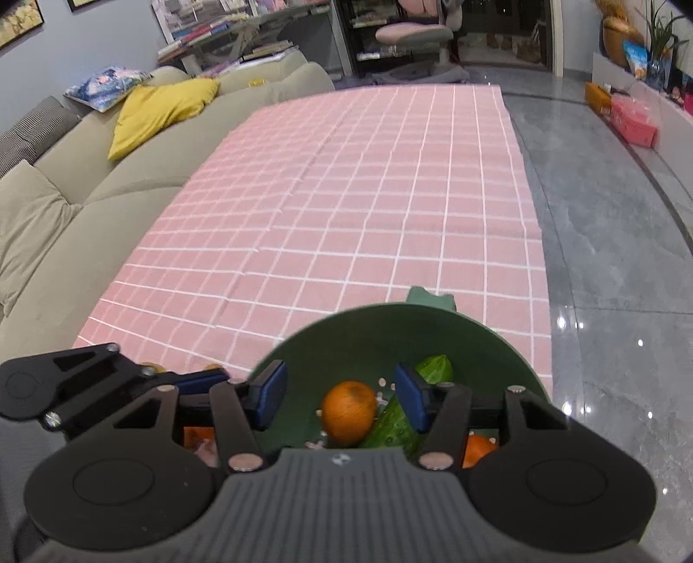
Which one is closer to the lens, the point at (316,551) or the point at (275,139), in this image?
point at (316,551)
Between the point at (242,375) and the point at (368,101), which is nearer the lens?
point at (242,375)
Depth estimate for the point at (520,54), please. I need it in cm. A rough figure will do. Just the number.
202
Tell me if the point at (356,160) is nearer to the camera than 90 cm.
yes
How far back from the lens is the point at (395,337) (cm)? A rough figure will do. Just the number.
22
